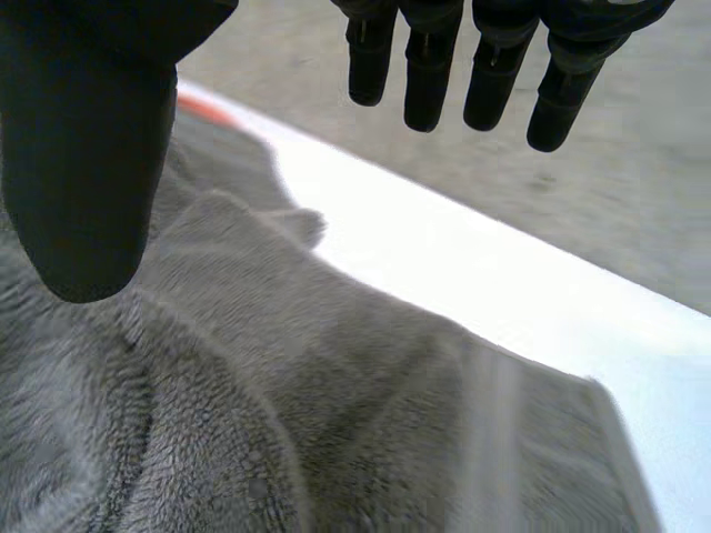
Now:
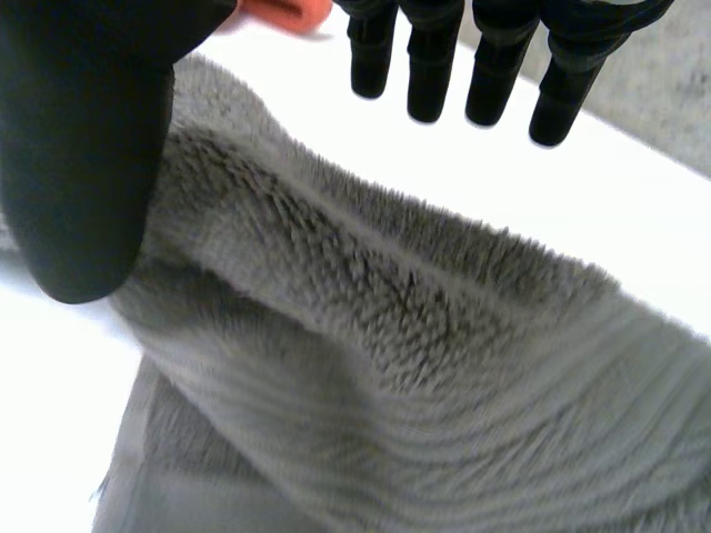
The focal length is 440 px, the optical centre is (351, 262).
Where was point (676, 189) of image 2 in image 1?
[546, 264]
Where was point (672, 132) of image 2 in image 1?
[533, 218]
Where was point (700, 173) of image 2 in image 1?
[560, 248]
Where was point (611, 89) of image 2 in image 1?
[482, 187]
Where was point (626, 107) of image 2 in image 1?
[495, 200]
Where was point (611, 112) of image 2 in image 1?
[486, 205]
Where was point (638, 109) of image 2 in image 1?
[505, 202]
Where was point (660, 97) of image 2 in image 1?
[519, 192]
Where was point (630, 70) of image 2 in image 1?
[493, 173]
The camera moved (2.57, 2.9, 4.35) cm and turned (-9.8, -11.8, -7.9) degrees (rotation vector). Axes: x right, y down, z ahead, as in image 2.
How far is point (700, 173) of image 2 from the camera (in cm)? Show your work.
Match in image 1: (560, 248)
Lens distortion: small
Without the rotation = (560, 248) rotated by (9.8, 11.8, 7.9) degrees = (695, 205)
Disparity in y = 205 - 173 = 32 px
Pixels from centre = 205 - 262 = -57 px
Depth = (focal length * move down - pixels from centre * move ahead) / disparity = (440 * 2.9 - (-57) * 4.35) / 32 = (1276 - (-247.95)) / 32 = 1523.95 / 32 = 47.6 cm
